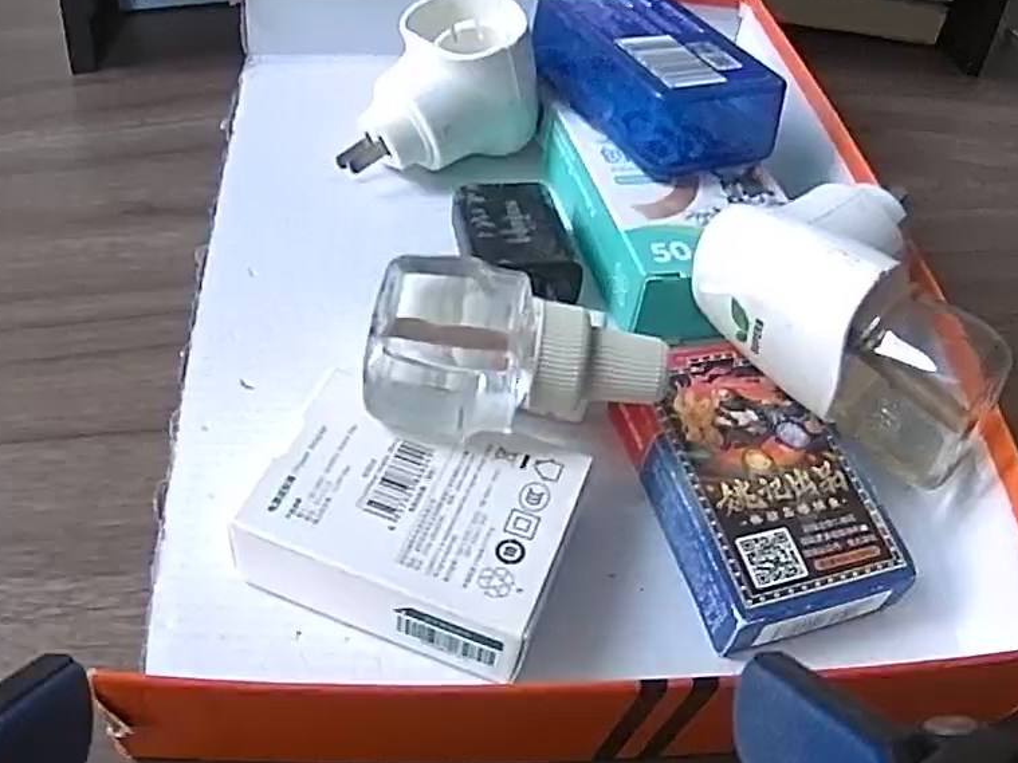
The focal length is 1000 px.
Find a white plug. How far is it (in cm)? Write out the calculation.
Pixel: (459, 85)
Endpoints: (377, 79), (538, 79)
Apparent size = 538 - 377 = 161 px
Real size ≈ 5.9 cm
Depth = focal length · real size / apparent size = 1000 · 5.9 / 161 = 36.6 cm
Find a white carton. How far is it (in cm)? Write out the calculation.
Pixel: (420, 546)
Endpoints: (267, 468), (553, 573)
Apparent size = √((553 - 267)² + (573 - 468)²) = 305 px
Real size ≈ 7.5 cm
Depth = focal length · real size / apparent size = 1000 · 7.5 / 305 = 24.6 cm
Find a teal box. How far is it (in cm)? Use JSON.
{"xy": [623, 219], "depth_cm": 31.4}
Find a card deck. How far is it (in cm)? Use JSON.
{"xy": [767, 512], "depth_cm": 25.6}
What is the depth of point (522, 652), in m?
0.226
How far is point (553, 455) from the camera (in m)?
0.256
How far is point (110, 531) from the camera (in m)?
0.268
